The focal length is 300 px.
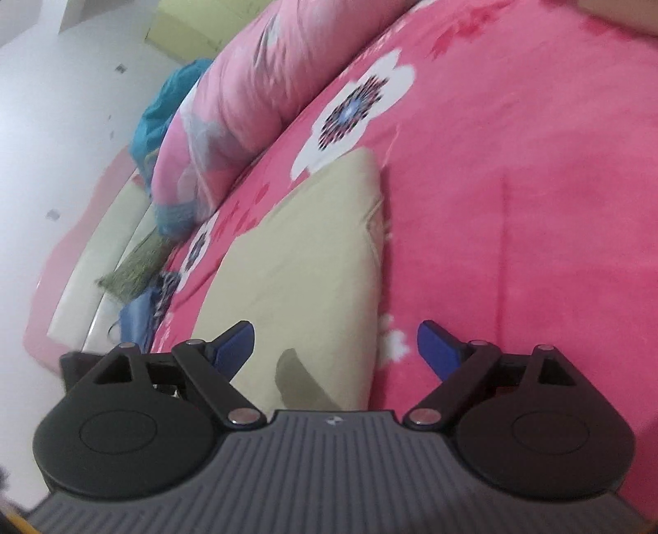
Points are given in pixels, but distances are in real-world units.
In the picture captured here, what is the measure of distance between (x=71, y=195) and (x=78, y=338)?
29.71 inches

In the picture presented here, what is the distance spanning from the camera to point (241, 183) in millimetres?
771

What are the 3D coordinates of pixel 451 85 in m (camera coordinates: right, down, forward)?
(0.119, -0.171, 0.266)

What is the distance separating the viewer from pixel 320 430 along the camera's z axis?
0.053 meters

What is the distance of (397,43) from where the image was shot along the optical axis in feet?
1.453

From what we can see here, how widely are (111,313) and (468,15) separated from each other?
1.532 meters

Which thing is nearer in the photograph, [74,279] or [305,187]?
[305,187]

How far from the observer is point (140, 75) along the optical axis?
5.429 ft

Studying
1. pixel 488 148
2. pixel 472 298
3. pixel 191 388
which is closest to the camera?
pixel 191 388

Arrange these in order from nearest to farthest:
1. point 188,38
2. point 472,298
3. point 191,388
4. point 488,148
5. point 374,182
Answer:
point 191,388, point 472,298, point 488,148, point 374,182, point 188,38

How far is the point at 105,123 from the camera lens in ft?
4.596

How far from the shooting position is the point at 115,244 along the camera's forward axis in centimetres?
121.5

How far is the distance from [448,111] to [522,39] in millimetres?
127

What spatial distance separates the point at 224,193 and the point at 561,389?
872 mm

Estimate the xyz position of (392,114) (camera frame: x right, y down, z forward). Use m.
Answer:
(0.066, -0.160, 0.327)

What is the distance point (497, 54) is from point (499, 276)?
25.0 centimetres

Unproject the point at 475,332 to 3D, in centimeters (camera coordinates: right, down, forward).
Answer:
(6.6, 3.7, 13.1)

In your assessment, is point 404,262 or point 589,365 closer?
point 589,365

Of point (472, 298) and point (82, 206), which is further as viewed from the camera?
point (82, 206)

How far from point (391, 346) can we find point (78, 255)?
5.176ft

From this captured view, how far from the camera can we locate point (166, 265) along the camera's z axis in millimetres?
1095

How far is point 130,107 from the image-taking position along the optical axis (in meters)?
1.545

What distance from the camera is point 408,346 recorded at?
0.509 ft
